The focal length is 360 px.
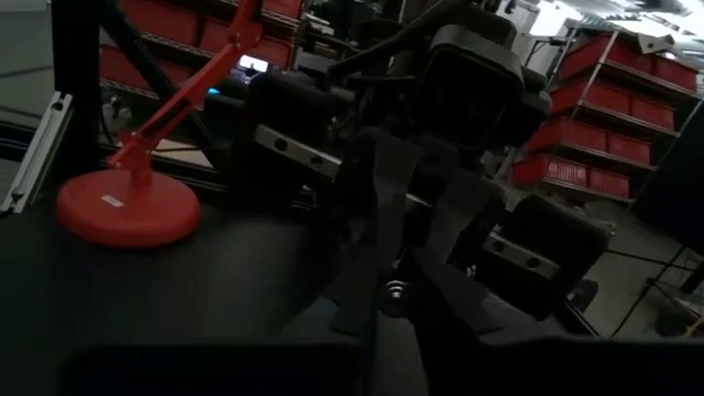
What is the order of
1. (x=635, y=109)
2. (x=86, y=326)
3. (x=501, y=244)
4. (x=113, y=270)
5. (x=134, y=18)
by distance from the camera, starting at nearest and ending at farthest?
(x=501, y=244) < (x=86, y=326) < (x=113, y=270) < (x=134, y=18) < (x=635, y=109)

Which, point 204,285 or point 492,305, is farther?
point 204,285

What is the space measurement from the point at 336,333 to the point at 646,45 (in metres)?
3.58

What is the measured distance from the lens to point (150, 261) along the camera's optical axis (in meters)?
0.38

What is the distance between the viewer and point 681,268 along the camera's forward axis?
3046 mm

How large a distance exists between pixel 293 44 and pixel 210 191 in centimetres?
198.4

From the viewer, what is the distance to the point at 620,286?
2.70 metres

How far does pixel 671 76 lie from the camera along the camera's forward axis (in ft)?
9.36

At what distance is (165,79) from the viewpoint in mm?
442

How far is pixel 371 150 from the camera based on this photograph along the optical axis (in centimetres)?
15.5

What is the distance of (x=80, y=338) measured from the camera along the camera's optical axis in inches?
11.10

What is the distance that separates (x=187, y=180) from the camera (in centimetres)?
52.2

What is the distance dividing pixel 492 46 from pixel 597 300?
2.80 m

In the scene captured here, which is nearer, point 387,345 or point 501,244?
point 501,244

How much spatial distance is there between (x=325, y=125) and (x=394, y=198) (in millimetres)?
66

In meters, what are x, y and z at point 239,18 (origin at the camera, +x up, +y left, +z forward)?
(0.238, 0.151, 0.466)

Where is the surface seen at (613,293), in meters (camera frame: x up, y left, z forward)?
(-0.670, -1.858, 2.559)

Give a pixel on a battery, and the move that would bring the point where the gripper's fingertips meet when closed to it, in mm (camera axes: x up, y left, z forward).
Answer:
(393, 292), offset (-7, 0, -9)
